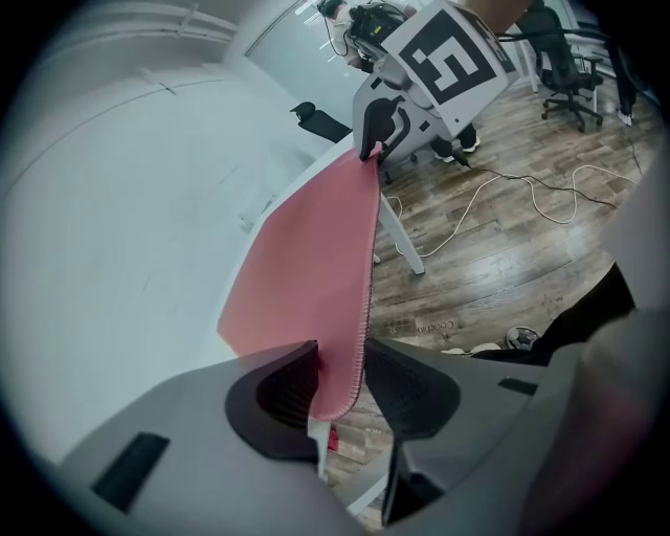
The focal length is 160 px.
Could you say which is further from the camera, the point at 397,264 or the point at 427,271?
the point at 397,264

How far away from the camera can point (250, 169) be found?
98.2cm

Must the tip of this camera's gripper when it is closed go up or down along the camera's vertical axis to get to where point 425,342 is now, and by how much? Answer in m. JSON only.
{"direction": "down", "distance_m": 0.324}

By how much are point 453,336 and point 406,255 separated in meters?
0.449

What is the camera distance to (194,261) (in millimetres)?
583

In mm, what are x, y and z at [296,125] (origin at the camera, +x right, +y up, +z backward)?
(-567, 2002, -1754)

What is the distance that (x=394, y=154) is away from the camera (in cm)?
15.6

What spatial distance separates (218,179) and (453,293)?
4.862 feet

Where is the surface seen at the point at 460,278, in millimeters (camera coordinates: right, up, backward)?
(632, -66, -689)

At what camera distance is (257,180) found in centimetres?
100.2

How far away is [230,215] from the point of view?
78.8cm

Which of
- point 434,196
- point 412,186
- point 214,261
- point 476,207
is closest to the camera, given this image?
point 214,261

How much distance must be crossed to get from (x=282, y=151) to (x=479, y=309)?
6.539 feet

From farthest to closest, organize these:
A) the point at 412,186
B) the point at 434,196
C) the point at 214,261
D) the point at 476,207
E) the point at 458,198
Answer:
the point at 412,186, the point at 434,196, the point at 458,198, the point at 476,207, the point at 214,261

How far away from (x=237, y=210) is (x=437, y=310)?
48.91 inches

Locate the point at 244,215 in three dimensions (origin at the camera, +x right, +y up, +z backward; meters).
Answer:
(-0.538, 0.299, -0.819)

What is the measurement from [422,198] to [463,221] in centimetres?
39.2

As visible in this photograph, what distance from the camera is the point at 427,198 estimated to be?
1034mm

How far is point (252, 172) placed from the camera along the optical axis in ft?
3.249

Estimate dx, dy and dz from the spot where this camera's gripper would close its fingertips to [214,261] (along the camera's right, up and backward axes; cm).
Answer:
(-60.9, 7.8, -54.9)

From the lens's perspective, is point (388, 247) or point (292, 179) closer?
point (388, 247)

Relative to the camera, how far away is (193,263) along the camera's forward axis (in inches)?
22.73

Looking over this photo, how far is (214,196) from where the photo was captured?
2.380 ft

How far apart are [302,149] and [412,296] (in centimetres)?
200.9

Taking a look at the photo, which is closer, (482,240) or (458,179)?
(482,240)

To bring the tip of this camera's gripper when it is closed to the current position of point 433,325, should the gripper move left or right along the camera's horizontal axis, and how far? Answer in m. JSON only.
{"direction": "right", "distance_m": 0.473}

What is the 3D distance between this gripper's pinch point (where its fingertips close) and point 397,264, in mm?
948
